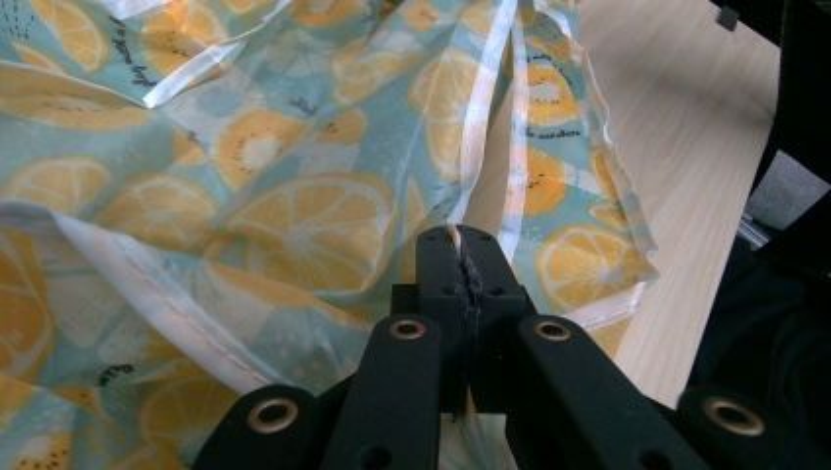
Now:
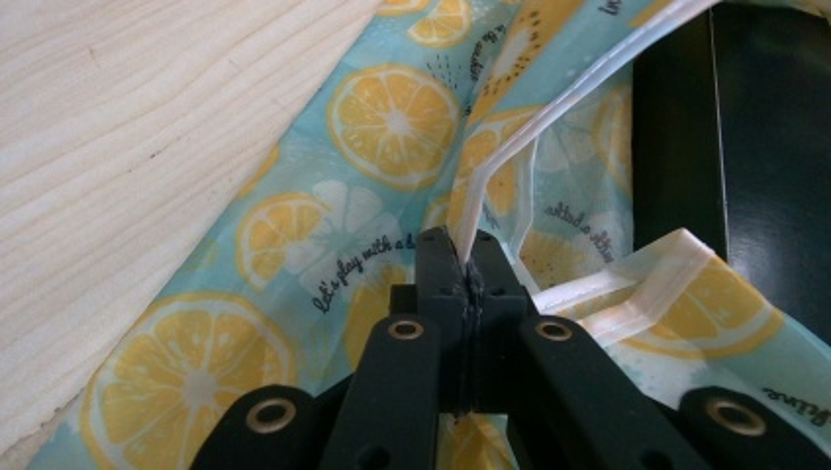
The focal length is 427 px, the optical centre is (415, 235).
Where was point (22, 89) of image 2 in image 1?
out of view
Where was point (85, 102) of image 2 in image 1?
out of view
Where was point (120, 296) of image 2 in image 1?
out of view
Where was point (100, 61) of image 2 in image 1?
out of view
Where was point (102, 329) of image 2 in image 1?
out of view
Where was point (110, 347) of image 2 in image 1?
out of view
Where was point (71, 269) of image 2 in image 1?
out of view
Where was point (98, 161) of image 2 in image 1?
out of view
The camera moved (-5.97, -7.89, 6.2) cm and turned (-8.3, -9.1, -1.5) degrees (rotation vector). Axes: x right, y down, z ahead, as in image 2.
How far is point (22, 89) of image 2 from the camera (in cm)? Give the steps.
Same point in image 1: out of view, so can't triangulate
Depth ≈ 15.6 cm
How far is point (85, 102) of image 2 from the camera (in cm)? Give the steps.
Same point in image 1: out of view, so can't triangulate
Depth ≈ 15.8 cm
